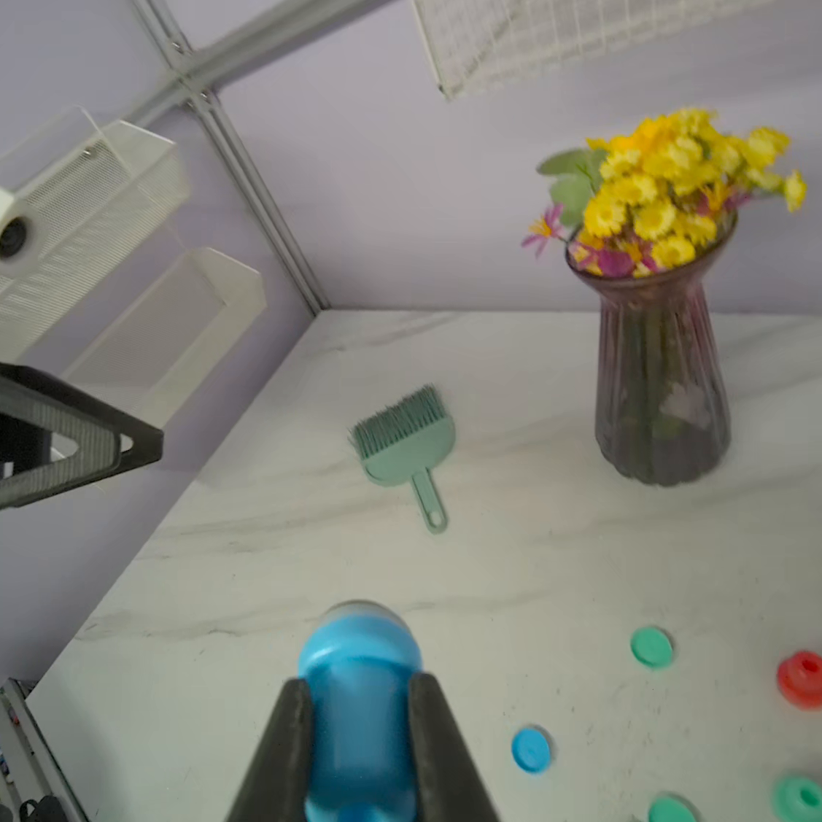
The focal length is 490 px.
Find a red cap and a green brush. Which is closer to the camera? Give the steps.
Red cap: at (804, 673), depth: about 29.0 cm
Green brush: at (405, 439), depth: about 60.0 cm
Comparison: 29.0 < 60.0
Closer: red cap
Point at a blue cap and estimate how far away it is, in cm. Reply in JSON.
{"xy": [532, 742], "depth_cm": 35.8}
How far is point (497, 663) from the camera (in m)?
0.41
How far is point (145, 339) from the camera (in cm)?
68.8
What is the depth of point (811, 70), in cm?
36.9
